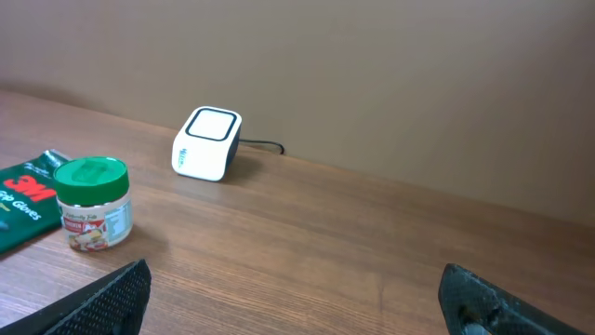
> Determine where the teal packet lies with respect to the gripper's fingertips, reporting x, y, z in cm with camera axes x right, y down, z forward.
(-29.5, 1.9, 23.9)
